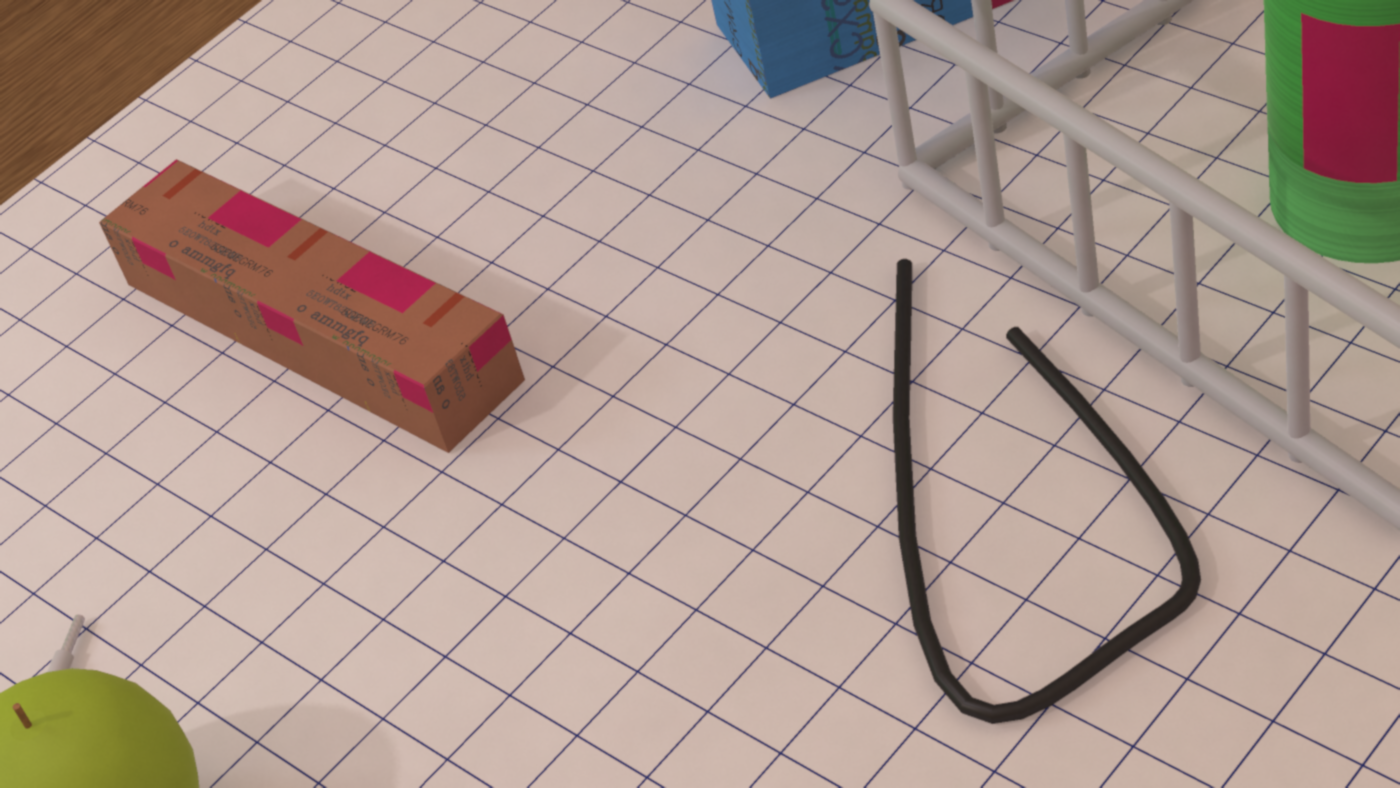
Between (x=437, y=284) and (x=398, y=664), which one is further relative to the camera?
(x=437, y=284)

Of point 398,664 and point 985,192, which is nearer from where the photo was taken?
point 398,664

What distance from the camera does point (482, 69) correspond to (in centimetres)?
112.0

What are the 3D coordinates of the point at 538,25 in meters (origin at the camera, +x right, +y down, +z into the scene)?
(-0.073, -0.166, 1.135)

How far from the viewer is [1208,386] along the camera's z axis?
0.895m

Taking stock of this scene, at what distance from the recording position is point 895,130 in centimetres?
99.2

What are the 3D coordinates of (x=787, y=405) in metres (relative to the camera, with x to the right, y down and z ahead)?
(0.033, 0.004, 0.941)

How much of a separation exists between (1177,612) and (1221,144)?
0.241 metres

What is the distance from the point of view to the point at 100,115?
97.05 inches

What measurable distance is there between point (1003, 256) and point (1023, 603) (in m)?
0.173

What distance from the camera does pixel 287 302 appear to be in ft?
3.202

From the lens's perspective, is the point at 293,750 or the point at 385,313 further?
the point at 385,313

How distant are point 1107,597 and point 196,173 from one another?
428 millimetres

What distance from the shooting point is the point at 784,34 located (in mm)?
1049

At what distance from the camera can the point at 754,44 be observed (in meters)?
1.054

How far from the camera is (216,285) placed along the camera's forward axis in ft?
3.266

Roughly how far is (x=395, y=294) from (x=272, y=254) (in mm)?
63
